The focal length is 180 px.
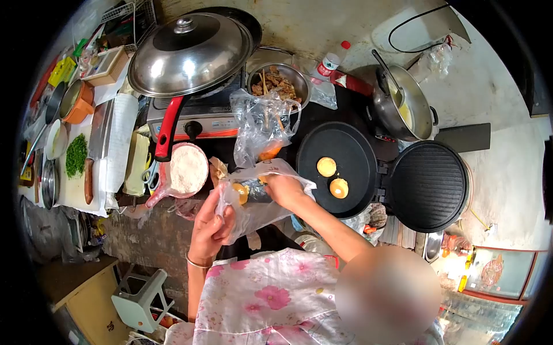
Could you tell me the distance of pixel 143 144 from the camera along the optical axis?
16.59 inches

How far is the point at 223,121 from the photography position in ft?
1.455

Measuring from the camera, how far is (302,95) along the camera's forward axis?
57.1 centimetres

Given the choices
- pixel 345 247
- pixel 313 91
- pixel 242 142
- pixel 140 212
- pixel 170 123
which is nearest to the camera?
pixel 170 123

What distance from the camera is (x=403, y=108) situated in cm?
66.8

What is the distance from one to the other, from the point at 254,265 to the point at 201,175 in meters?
0.298

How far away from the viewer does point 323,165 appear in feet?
1.786

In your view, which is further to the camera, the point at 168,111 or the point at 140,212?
the point at 140,212

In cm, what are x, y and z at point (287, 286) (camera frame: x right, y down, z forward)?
(-0.2, 20.0, 29.1)

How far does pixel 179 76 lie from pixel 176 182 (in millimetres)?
300

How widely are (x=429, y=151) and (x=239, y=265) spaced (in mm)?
678

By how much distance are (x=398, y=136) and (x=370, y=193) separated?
265 mm

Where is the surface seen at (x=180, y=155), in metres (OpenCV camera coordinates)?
(-0.316, -0.074, 0.448)

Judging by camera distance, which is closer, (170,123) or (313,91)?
(170,123)

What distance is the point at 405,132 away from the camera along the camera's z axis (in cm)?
53.0

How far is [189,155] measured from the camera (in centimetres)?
45.7

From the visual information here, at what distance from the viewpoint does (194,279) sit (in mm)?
266

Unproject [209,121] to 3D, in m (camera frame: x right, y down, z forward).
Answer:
(-0.216, -0.164, 0.434)

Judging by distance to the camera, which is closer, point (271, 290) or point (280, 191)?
point (271, 290)

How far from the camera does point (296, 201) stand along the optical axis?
39.4 centimetres

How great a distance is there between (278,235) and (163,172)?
1.489 feet

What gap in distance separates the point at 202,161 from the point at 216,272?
31.4 cm

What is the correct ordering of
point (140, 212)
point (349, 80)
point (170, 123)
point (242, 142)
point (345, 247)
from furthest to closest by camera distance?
point (140, 212)
point (349, 80)
point (242, 142)
point (345, 247)
point (170, 123)
